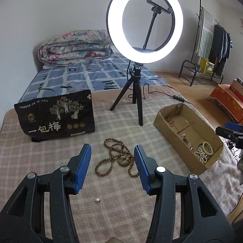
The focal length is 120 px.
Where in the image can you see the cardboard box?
[171,129]

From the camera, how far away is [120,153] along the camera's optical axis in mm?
316

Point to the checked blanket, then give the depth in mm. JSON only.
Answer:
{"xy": [37, 159], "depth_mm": 261}

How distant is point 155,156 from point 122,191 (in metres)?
0.142

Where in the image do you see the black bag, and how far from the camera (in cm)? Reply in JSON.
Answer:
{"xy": [55, 118], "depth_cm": 29.1}

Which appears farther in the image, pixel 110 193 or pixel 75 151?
pixel 75 151

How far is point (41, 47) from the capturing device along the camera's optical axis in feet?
2.082

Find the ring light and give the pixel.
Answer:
[144,31]

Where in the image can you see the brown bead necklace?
[117, 159]

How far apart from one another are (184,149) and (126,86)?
0.910ft

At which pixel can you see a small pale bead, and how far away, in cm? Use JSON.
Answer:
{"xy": [97, 200], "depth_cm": 21.9}

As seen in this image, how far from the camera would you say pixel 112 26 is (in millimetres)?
180

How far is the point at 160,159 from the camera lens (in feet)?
1.041

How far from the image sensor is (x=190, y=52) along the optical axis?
1729mm

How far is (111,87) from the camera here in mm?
625

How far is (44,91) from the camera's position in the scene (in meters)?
0.551

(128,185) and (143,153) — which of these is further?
(128,185)

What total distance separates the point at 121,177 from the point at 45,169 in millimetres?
209

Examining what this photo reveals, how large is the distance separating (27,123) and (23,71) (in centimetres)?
59.6

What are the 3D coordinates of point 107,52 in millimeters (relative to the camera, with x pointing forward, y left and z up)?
(964, 123, 661)

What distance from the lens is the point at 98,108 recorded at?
1.489ft

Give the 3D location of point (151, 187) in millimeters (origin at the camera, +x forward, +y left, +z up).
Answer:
(66, -21, -44)

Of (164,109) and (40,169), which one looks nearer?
(40,169)
